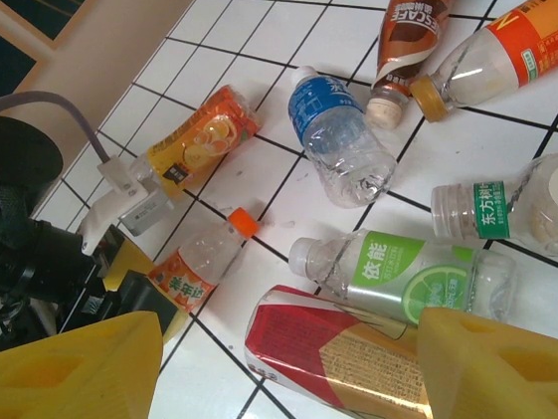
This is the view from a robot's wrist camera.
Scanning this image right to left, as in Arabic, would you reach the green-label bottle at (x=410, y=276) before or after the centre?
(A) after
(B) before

B

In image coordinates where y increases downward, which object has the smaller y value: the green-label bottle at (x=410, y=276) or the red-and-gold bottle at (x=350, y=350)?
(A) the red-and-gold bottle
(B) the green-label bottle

B

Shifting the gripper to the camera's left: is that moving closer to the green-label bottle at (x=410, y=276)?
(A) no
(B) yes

A

